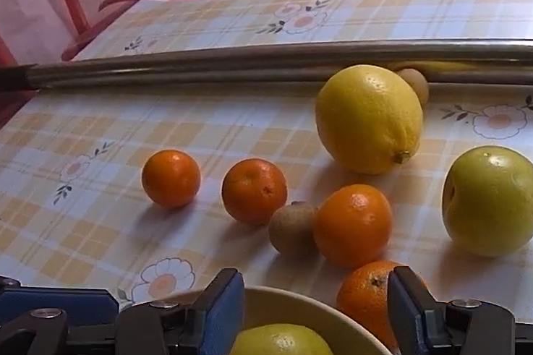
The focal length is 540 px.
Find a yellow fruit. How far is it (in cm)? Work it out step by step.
Position in the image: (369, 118)
Endpoints: (369, 65), (369, 173)
Span in pixels = 173 − 65 = 108 px
Actual span ≈ 5.6 cm
Distance = focal length × actual span / span in pixels = 540 × 5.6 / 108 = 28.0 cm
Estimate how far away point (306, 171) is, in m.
0.314
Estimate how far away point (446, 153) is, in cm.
28.9
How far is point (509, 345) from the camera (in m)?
0.080
